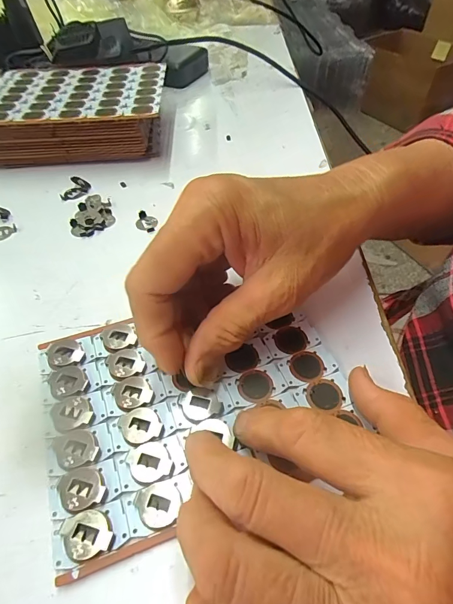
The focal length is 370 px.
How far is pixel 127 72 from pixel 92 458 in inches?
13.87

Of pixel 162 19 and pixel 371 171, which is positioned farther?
pixel 162 19

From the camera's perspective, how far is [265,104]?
41.2 centimetres

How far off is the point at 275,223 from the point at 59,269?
0.167 m

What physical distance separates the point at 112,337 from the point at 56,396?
0.042 meters

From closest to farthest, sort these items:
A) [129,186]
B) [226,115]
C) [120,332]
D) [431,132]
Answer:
[120,332], [431,132], [129,186], [226,115]

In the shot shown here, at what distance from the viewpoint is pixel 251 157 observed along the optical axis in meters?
0.348

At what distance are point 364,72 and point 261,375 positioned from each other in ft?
3.566

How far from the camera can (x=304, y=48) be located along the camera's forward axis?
98.3 cm

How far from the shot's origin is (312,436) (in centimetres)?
12.7

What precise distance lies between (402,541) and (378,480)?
0.053 ft

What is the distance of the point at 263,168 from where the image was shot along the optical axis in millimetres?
341

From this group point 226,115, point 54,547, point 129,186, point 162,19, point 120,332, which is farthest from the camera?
point 162,19

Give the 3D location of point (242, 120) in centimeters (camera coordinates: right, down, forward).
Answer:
(1.7, -19.3, 39.3)

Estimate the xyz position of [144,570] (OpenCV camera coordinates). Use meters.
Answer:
(-0.032, 0.106, 0.146)

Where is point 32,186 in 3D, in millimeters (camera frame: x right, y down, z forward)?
(-168, -99, 319)

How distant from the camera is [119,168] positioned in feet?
1.099

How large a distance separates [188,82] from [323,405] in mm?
426

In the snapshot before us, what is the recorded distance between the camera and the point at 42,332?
0.220 metres

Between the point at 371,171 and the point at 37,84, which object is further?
the point at 37,84

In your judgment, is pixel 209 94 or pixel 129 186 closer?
pixel 129 186

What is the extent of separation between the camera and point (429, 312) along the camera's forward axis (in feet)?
0.756

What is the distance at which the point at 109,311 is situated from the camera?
0.231m
